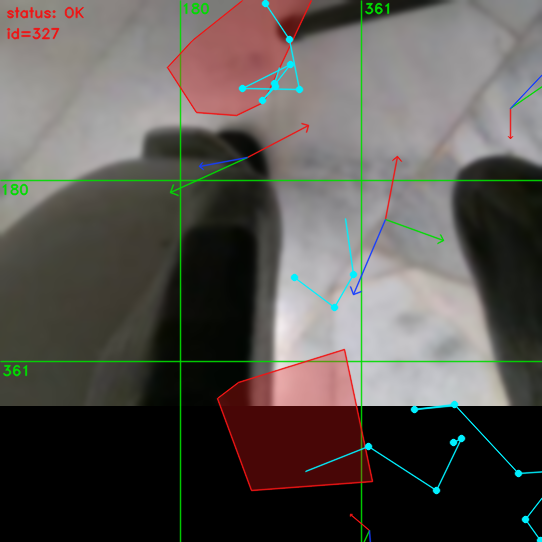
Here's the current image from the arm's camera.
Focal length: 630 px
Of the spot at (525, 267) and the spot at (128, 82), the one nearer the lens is the spot at (525, 267).
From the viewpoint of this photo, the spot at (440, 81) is 62 cm away.
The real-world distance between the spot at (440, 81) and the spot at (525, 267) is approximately 58 cm.
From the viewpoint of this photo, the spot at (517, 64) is 62 cm away.
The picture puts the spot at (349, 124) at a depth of 63 cm.
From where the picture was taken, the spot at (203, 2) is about 61 cm away.
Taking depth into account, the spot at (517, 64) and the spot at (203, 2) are 32 cm apart.
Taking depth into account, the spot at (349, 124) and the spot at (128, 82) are 22 cm apart.
